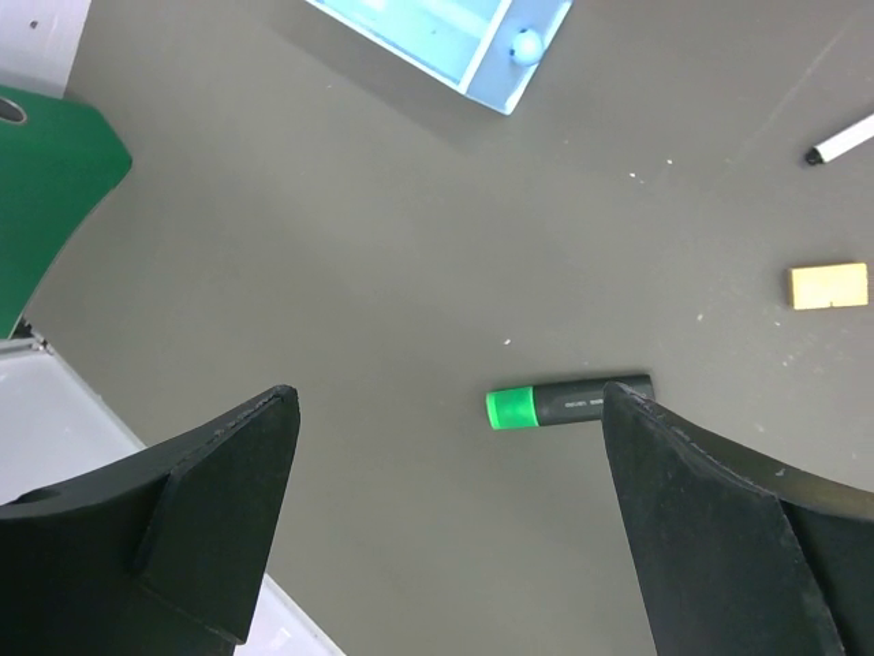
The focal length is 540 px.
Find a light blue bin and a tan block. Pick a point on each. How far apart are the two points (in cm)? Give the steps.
Light blue bin: pixel (481, 47), depth: about 26.5 cm
Tan block: pixel (839, 286), depth: about 27.6 cm
Offset in the image plane: about 22.2 cm
Depth offset = 27.6 - 26.5 = 1.1 cm
Total distance = sqrt(offset in the image plane^2 + depth offset^2) = sqrt(22.2^2 + 1.1^2) = 22.2 cm
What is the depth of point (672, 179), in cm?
31.0
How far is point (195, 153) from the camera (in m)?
0.45
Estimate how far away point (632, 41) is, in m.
0.31
